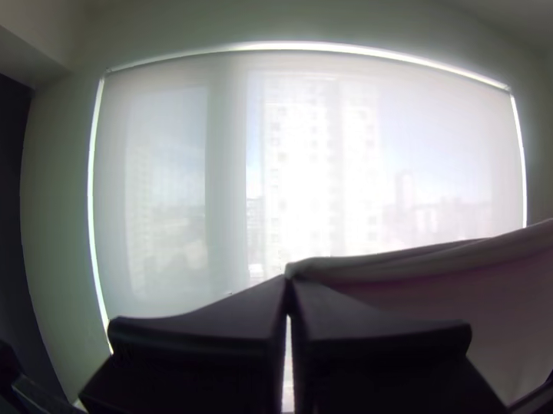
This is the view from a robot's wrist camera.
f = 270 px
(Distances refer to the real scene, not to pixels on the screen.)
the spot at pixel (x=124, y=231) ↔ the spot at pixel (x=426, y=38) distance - 55.4 inches
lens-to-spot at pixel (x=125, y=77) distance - 35.0 inches
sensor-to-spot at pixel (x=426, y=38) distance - 30.4 inches
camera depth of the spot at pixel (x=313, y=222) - 33.4 inches
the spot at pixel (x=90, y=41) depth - 34.3 inches
